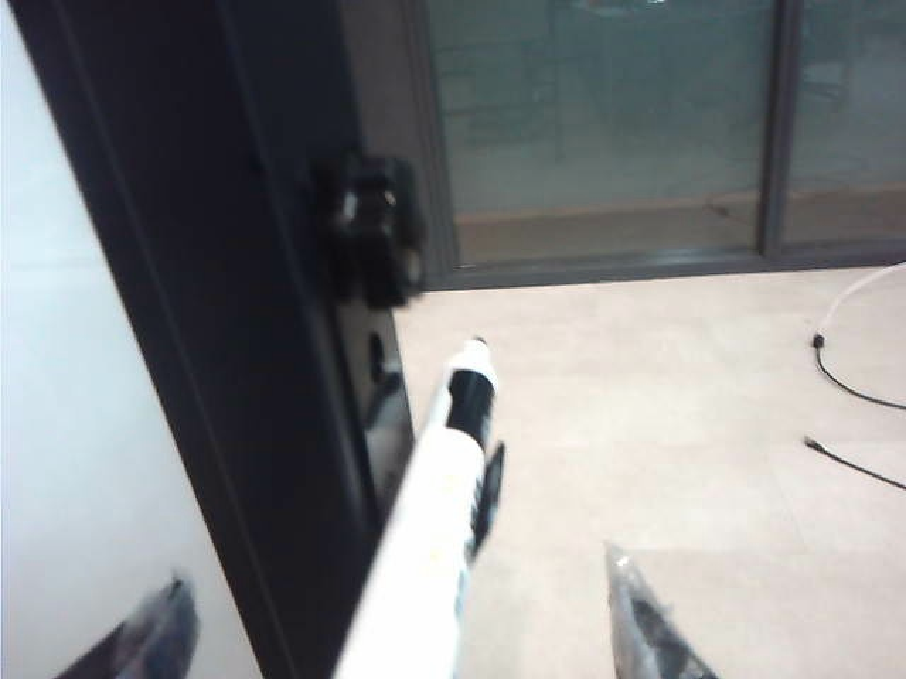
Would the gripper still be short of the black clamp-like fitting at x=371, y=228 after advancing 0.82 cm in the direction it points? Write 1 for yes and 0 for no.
1

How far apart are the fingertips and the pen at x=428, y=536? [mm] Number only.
8

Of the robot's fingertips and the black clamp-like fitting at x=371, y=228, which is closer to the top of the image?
the black clamp-like fitting at x=371, y=228

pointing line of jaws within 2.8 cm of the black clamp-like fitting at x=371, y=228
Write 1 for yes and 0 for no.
0

